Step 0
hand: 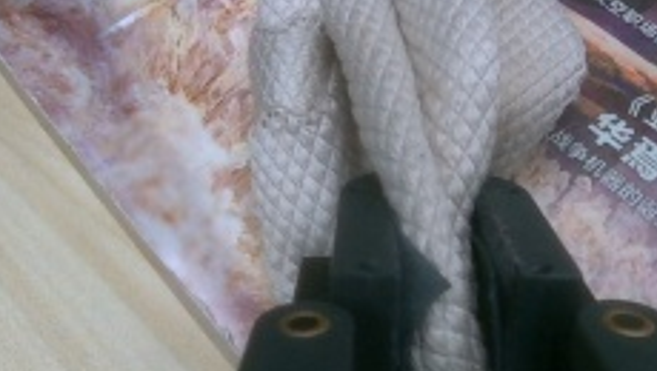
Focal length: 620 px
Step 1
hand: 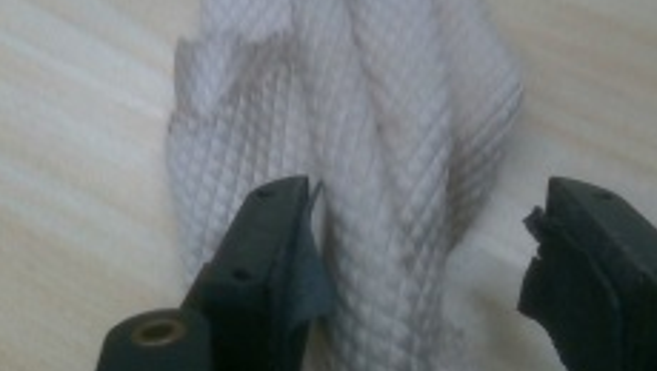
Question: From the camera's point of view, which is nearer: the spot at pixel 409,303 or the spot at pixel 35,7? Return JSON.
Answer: {"value": "spot at pixel 409,303"}

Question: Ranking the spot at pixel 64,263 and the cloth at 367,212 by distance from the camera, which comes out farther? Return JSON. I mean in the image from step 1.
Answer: {"value": "spot at pixel 64,263"}

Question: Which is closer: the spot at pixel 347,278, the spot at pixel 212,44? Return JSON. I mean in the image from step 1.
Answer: {"value": "spot at pixel 347,278"}

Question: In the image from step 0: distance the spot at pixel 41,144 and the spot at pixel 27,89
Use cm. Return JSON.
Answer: {"value_cm": 1.2}

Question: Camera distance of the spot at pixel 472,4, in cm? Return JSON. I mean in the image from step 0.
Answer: {"value_cm": 8.7}

